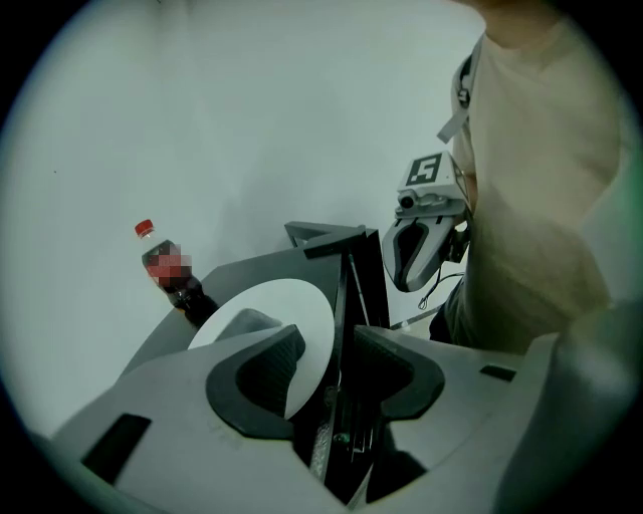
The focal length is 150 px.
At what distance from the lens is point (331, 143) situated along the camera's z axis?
470mm

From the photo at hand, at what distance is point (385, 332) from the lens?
0.078 meters

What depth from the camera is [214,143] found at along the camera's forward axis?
15.50 inches

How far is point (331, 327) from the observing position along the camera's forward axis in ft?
0.365

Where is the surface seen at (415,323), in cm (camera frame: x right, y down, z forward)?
(60.8, 45.1, 87.6)

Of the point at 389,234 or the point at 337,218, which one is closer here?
the point at 389,234

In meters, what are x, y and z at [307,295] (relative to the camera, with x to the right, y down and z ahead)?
(-0.014, 0.033, 0.125)

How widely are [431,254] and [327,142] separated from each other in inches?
20.90

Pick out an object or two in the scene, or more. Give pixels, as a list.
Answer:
- plate (270, 300)

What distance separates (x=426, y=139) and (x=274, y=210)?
722 millimetres

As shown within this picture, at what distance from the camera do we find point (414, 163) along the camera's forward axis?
0.629ft

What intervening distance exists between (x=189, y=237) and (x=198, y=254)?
2.87 inches

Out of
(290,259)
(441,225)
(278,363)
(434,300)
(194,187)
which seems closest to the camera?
(278,363)

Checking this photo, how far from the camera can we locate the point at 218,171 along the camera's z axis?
438 mm

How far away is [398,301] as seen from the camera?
802 millimetres

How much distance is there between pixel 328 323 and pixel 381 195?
58.5 cm

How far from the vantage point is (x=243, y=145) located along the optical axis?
16.73 inches

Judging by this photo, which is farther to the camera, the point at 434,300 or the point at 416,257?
the point at 434,300
